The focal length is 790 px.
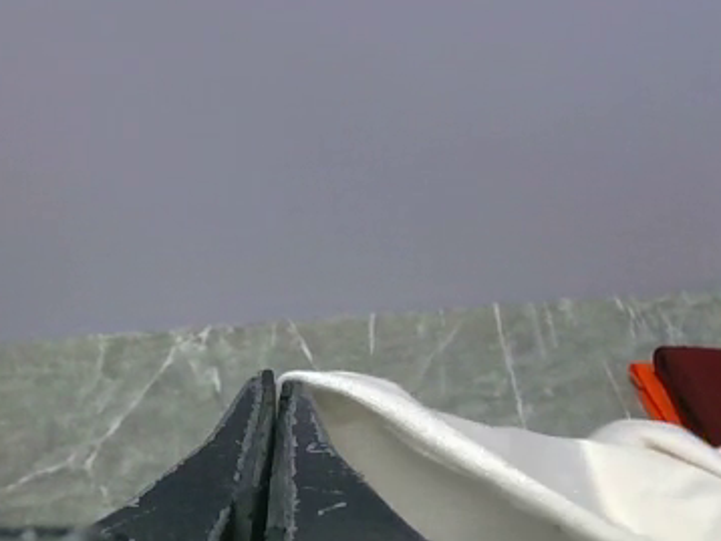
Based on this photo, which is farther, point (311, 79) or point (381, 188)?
point (381, 188)

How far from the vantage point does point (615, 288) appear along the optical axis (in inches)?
37.84

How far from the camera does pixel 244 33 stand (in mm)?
625

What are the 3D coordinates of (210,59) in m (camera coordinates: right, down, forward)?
(-0.120, -0.168, 0.629)

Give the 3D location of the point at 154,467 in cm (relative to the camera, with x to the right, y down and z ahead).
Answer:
(-17.6, 16.8, 65.6)

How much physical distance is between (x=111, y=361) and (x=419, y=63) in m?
0.39

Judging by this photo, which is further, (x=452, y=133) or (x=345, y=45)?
(x=452, y=133)

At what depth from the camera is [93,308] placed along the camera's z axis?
2.450 feet

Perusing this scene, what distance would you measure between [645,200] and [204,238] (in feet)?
1.57

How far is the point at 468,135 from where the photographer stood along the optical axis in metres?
0.75

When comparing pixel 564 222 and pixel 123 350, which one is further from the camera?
pixel 564 222

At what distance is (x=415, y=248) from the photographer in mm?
822

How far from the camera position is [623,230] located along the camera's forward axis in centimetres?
89.8

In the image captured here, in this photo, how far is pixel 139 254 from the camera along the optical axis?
72.5cm

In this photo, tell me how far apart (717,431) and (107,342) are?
585 millimetres

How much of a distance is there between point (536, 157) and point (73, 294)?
468mm

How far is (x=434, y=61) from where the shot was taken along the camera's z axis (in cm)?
69.2

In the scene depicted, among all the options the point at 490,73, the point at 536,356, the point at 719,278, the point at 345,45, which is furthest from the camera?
the point at 719,278

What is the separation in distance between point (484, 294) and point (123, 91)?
0.46 meters

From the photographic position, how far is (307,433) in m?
0.11

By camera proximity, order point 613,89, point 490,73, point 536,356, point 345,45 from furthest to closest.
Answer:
point 536,356, point 613,89, point 490,73, point 345,45

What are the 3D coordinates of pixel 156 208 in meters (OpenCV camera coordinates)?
(-0.183, -0.056, 0.699)

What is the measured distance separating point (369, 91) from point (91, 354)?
0.36m
